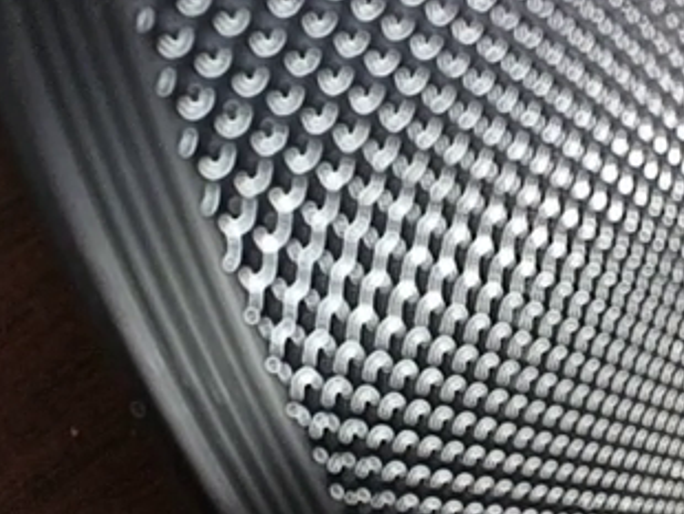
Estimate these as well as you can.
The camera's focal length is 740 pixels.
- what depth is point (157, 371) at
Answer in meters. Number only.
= 0.057
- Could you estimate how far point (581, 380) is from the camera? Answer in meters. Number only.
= 0.071
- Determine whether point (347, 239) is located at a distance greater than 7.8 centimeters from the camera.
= no
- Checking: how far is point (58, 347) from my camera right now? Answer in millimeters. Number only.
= 96
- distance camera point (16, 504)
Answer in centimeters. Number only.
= 9.7
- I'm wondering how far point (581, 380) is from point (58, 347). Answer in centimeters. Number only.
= 6.7
